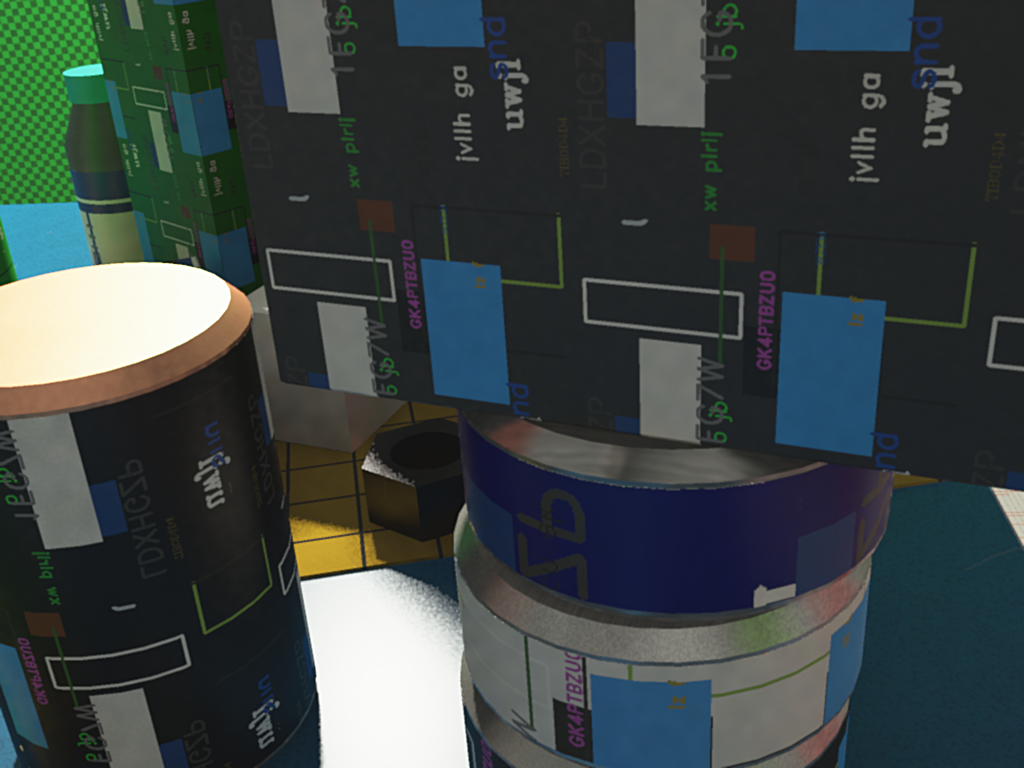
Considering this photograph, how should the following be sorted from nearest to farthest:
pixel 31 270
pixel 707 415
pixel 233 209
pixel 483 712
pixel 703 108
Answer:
pixel 703 108 < pixel 707 415 < pixel 483 712 < pixel 233 209 < pixel 31 270

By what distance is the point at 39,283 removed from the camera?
0.258 meters

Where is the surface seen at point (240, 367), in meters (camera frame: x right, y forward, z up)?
(-0.057, 0.234, 0.003)

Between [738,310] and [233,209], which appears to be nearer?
[738,310]

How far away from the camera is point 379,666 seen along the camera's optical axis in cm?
29.7

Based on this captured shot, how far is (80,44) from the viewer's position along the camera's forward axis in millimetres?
2513

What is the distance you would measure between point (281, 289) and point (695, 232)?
0.078 metres

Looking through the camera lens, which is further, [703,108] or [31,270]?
[31,270]

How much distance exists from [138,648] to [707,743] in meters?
0.118

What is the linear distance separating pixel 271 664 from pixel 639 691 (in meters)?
0.100

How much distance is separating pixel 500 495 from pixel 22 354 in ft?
0.330

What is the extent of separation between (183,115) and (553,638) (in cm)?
34.3

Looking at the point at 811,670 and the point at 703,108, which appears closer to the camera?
the point at 703,108

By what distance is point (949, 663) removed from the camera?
28.4cm

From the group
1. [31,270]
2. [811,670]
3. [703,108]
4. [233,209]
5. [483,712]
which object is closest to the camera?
[703,108]

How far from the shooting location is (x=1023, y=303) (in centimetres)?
15.1

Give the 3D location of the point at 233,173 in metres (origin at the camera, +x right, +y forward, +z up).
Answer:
(-0.121, 0.483, 0.091)

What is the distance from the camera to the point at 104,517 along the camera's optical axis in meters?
0.218

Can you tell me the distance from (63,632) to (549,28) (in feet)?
0.513

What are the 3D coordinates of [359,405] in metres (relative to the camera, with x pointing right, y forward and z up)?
(-0.055, 0.398, -0.008)

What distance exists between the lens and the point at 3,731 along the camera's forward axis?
0.284m

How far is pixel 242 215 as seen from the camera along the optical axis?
0.492 m

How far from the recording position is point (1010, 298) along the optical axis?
152 millimetres
